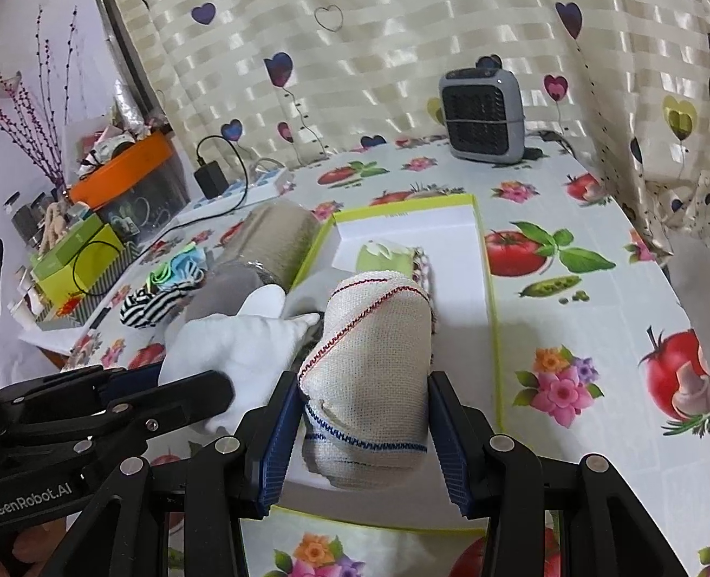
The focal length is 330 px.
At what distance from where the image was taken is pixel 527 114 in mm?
471

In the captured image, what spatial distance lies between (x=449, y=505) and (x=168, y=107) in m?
0.826

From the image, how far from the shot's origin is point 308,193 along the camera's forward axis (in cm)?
51.1

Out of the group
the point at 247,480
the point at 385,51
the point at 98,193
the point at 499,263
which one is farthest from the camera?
the point at 98,193

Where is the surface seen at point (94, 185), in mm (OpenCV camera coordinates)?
(-583, -234, 550)

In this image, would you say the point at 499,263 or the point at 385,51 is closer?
the point at 499,263

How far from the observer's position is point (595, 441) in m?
0.135

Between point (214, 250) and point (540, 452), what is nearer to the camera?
point (540, 452)

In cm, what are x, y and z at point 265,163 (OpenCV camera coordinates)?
(-19.0, -26.5, 65.6)

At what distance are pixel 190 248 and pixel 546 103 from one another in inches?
24.76

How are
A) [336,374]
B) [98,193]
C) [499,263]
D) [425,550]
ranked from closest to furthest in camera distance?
[336,374] → [425,550] → [499,263] → [98,193]

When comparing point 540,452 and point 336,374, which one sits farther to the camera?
point 540,452

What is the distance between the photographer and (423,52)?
17.44 inches

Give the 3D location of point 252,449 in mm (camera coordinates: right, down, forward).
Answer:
(-26, 41, 75)

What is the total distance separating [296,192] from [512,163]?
341mm

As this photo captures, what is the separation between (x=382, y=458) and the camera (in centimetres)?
9.4

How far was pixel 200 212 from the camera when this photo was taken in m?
0.600

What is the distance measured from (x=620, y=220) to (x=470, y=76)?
0.254 metres

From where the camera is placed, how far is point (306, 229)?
0.331 metres

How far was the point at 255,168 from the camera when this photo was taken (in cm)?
67.2

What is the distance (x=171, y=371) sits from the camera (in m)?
0.131

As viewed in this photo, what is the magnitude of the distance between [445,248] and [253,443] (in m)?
0.259

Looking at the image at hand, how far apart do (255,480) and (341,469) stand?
0.036 metres
